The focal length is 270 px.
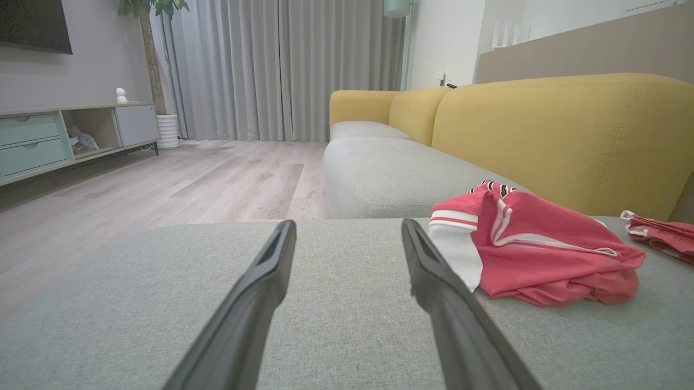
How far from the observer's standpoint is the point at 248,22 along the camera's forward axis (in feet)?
10.270

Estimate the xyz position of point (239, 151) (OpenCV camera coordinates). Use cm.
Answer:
(-116.7, -60.7, 287.8)

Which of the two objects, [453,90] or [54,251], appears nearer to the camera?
[54,251]

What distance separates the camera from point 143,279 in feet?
0.989

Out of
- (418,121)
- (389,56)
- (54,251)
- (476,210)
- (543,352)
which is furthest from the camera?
(389,56)

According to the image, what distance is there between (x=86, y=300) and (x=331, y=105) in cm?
286.2

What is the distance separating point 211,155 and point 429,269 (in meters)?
2.987

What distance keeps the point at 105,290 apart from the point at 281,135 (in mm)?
3558

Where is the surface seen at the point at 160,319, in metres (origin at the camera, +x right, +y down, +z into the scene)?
(-0.177, 0.107, 0.245)

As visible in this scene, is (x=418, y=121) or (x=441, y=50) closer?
(x=418, y=121)

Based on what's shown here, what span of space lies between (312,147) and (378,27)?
173.2 cm

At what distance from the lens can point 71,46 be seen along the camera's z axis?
1918 mm

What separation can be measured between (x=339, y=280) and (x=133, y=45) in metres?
3.568

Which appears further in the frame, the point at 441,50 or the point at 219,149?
the point at 219,149

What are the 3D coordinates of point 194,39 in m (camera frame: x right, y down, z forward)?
(-1.859, -2.047, 3.140)

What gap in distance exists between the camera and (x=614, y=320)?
246 millimetres

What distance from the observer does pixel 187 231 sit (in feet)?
1.379

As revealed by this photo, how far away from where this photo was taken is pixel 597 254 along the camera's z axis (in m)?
0.260

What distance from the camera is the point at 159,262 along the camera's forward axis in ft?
1.092

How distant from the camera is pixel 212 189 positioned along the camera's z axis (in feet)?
5.615

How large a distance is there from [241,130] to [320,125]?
42.10 inches

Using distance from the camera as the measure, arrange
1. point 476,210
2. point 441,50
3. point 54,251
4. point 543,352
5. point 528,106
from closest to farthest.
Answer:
point 543,352 < point 476,210 < point 528,106 < point 54,251 < point 441,50

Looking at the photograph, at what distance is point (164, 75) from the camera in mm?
3148
